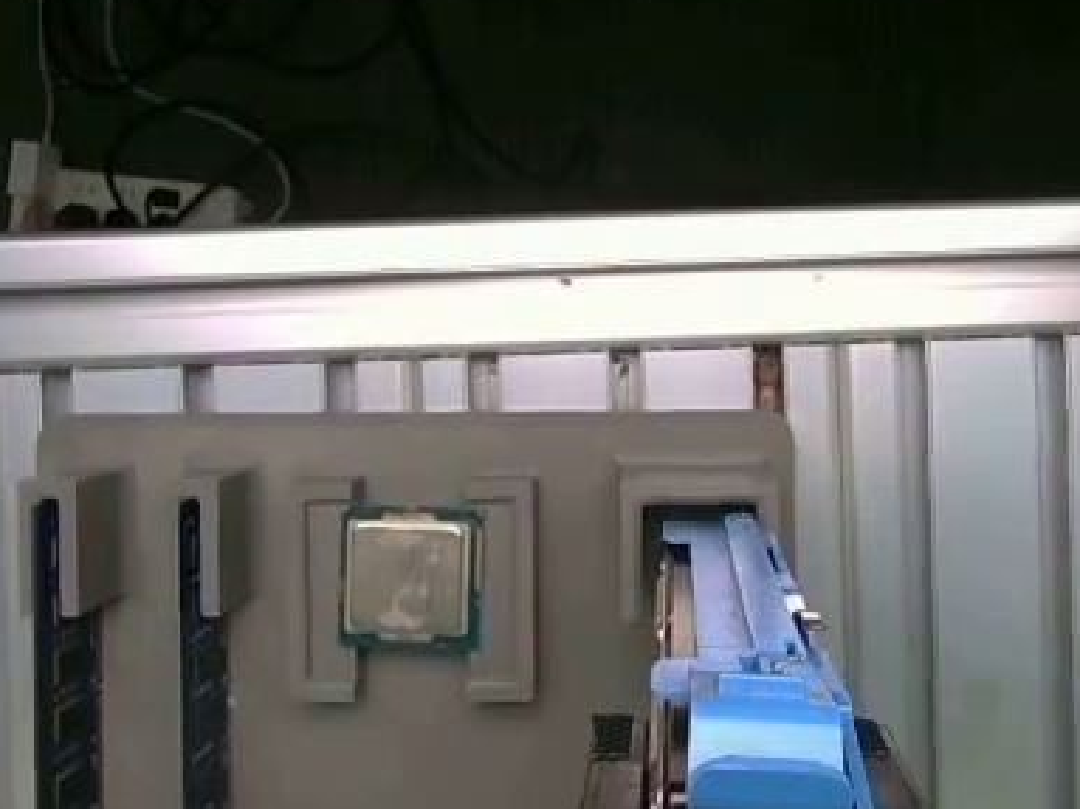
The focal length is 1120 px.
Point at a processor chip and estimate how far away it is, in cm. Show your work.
Location: (413, 582)
Edges: (341, 576), (474, 580)
Size in the image = √((474 − 341)² + (580 − 576)²) = 133 px
True size ≈ 3.5 cm
Depth = focal length × true size / size in the image = 1120 × 3.5 / 133 = 29.5 cm
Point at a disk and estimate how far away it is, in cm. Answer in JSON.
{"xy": [728, 604], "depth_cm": 19.5}
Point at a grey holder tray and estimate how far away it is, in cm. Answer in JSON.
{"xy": [427, 765], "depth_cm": 30.6}
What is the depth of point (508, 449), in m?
0.305
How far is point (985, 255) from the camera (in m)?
0.315
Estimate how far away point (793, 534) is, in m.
0.309
